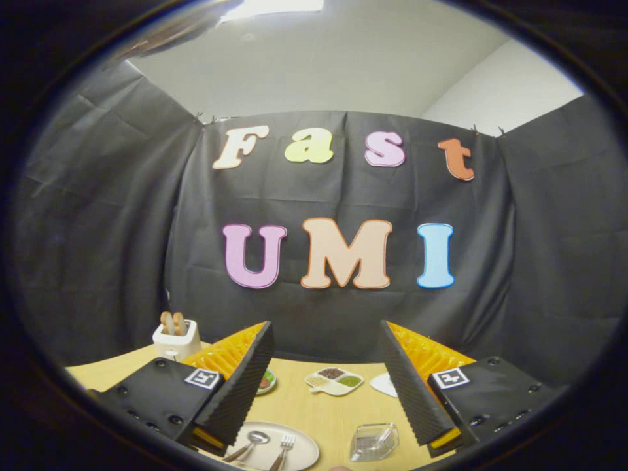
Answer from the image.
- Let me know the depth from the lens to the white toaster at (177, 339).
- 467 mm
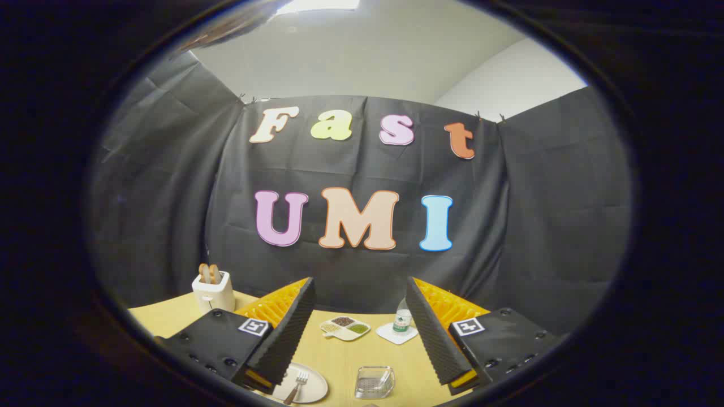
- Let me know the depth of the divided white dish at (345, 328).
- 583 mm
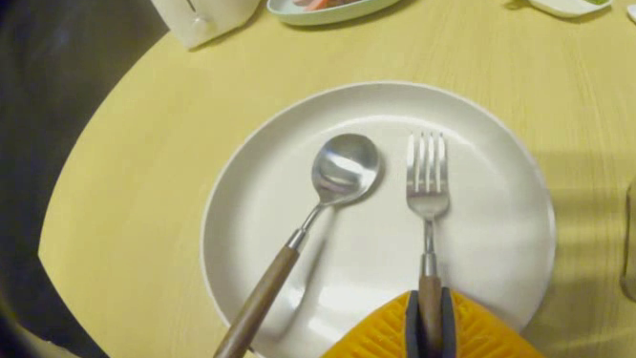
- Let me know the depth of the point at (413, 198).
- 179 mm
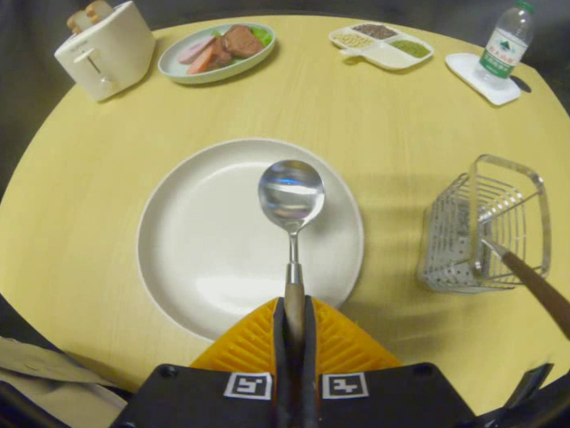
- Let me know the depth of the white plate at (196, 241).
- 252 mm
